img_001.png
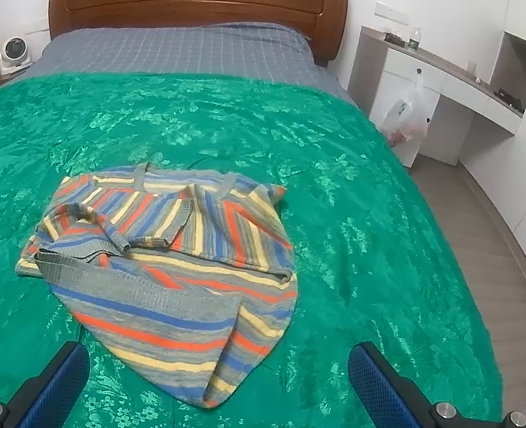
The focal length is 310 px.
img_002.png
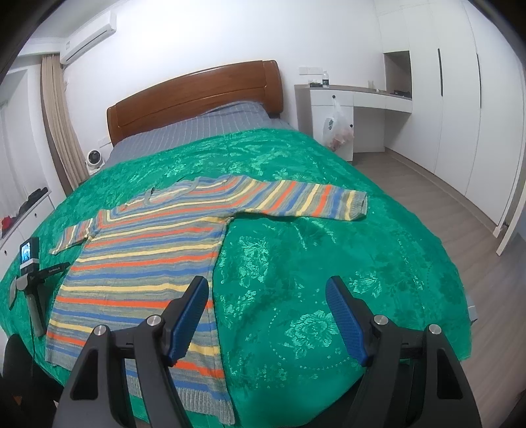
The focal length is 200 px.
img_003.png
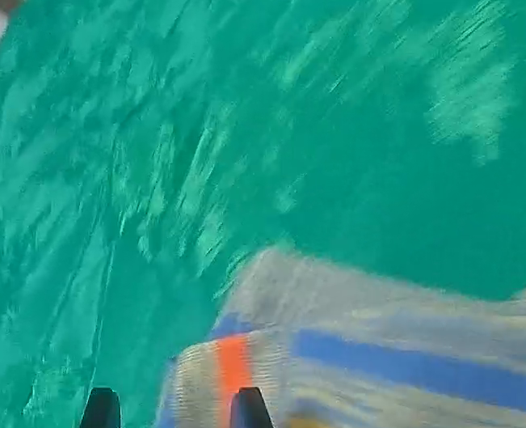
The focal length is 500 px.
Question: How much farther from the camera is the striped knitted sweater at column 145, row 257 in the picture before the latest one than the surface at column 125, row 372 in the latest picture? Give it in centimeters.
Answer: 9.9 centimetres

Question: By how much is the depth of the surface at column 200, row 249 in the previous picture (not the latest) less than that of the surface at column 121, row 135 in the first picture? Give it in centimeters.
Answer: 30.9 centimetres

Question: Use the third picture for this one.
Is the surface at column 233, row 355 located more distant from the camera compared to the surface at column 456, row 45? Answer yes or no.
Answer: No

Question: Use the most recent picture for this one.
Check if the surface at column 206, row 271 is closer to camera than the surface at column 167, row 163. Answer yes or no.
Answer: Yes

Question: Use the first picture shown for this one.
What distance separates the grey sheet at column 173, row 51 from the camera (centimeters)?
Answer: About 121.5 centimetres

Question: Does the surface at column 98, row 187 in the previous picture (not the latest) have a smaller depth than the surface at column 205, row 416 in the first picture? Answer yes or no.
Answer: No

